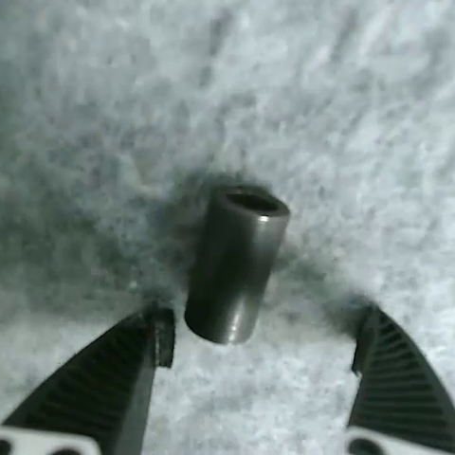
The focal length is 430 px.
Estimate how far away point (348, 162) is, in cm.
10.8
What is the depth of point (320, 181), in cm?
11.1
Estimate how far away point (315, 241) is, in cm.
11.9
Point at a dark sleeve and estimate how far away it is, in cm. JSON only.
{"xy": [235, 261], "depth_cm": 10.4}
